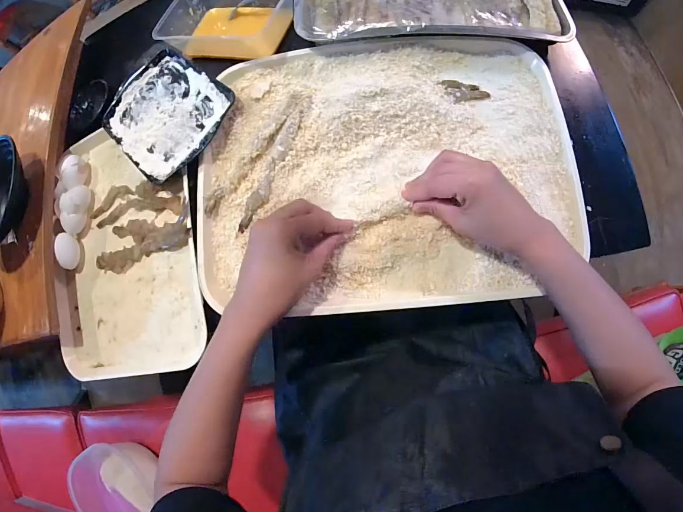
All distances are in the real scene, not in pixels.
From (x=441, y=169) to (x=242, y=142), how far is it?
224mm

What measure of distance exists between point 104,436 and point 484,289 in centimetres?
81.2

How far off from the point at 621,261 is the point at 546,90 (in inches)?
41.28

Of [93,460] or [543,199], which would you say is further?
[93,460]

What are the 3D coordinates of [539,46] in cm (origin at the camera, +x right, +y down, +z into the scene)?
(23.5, -26.3, 33.9)

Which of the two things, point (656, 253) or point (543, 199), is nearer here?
point (543, 199)

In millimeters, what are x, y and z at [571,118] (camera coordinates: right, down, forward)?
(274, -176, 353)

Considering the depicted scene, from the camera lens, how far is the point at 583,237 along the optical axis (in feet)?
1.04

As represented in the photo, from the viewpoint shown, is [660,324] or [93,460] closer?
[660,324]

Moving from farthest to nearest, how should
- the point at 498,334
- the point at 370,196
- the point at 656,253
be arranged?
1. the point at 656,253
2. the point at 498,334
3. the point at 370,196

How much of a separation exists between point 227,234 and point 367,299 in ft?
0.55

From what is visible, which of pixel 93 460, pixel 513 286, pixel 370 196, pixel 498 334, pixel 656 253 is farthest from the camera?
pixel 656 253

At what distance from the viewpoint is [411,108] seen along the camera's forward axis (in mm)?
353

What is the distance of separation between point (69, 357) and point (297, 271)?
39.4 cm

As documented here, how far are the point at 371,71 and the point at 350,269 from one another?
22.2cm

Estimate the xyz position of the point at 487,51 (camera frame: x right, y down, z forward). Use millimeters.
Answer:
(172, -253, 363)

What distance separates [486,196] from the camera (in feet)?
0.93

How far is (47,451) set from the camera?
2.193 feet

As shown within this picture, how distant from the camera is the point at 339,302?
0.35 metres

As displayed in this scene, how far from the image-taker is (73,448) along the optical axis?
0.63m

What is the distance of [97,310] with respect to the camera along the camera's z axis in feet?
1.33

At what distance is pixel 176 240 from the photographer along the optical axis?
38.0 cm

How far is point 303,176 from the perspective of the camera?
1.221 ft
